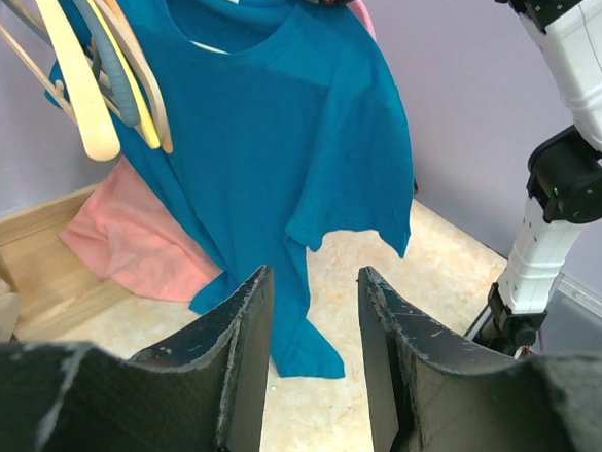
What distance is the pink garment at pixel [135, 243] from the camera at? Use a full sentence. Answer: The range from the camera to the pink garment at pixel [135, 243] is 27.7 inches.
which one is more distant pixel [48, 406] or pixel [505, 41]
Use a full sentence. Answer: Of the pair pixel [48, 406] and pixel [505, 41], the one farther out is pixel [505, 41].
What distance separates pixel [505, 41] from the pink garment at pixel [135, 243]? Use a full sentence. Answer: distance from pixel [505, 41] to the pink garment at pixel [135, 243] is roughly 31.2 inches
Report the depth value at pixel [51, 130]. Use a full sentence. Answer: Pixel [51, 130] appears at a camera distance of 29.1 inches.
